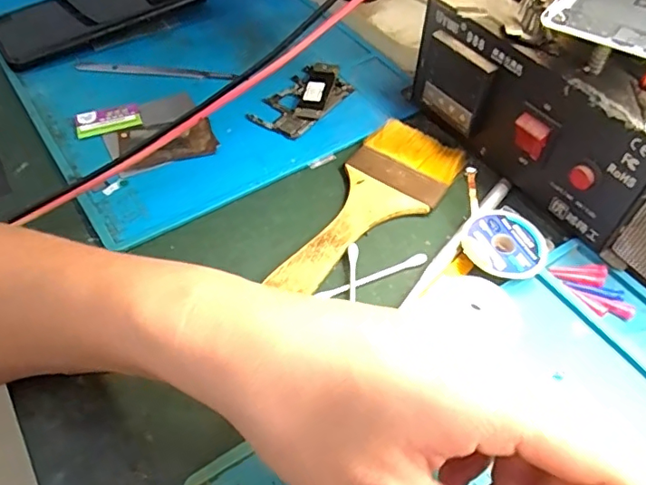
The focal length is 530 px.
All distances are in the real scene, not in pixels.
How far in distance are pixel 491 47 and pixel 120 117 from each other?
245 mm

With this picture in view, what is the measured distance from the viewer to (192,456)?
23.0cm

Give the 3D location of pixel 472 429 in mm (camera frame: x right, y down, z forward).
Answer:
(40, 50, 142)

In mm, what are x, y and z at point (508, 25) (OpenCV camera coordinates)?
(98, -115, 279)

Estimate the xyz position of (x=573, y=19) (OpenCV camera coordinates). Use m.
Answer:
(0.116, -0.103, 0.244)

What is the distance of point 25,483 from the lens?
94.7cm

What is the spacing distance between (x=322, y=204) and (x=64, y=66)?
0.245 metres

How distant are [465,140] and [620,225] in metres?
0.103

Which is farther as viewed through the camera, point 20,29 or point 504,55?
point 20,29

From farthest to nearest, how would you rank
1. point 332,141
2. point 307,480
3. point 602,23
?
point 332,141, point 602,23, point 307,480

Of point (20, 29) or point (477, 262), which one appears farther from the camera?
point (20, 29)

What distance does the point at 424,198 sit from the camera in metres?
0.319

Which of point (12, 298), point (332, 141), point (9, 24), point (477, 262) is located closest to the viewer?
point (12, 298)

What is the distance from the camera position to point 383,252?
300mm

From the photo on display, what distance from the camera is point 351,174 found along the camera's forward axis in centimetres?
33.1

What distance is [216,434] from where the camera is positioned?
0.235 m

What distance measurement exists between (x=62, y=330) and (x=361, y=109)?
257 millimetres

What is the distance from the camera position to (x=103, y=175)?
291 millimetres

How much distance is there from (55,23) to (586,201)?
0.458 meters

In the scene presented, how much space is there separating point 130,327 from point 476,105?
0.231 meters

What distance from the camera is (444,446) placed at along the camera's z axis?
14.4cm

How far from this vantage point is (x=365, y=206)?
0.316 metres

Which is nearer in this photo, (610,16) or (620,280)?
(610,16)
